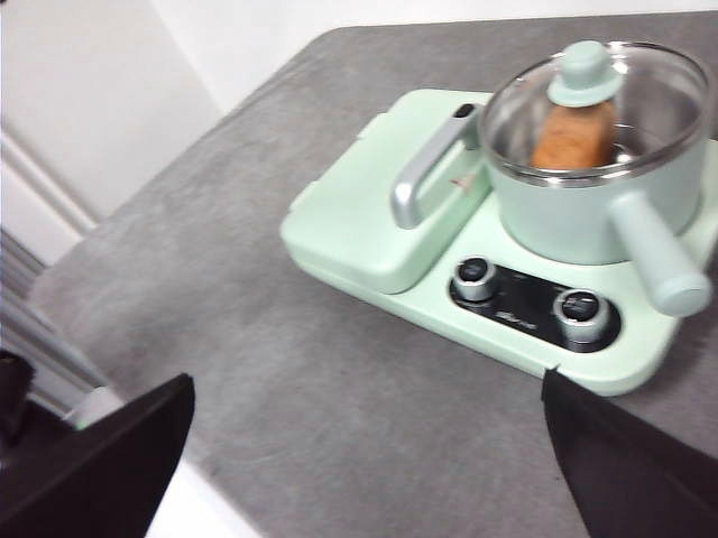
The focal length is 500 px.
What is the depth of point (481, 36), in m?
0.806
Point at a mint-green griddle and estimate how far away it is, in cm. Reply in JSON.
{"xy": [342, 234], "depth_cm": 46.6}
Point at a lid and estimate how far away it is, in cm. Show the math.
Position in the image: (659, 89)
Endpoints: (596, 43), (596, 184)
Apparent span = 184 − 43 = 141 px
Physical span ≈ 9.6 cm
Depth = focal length × physical span / apparent span = 500 × 9.6 / 141 = 34.0 cm
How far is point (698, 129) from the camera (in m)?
0.322
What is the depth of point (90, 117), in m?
1.342
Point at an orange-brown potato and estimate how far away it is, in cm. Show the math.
Position in the image: (577, 137)
Endpoints: (541, 136), (614, 136)
Apparent span = 614 − 541 = 73 px
Physical span ≈ 5.1 cm
Depth = focal length × physical span / apparent span = 500 × 5.1 / 73 = 34.9 cm
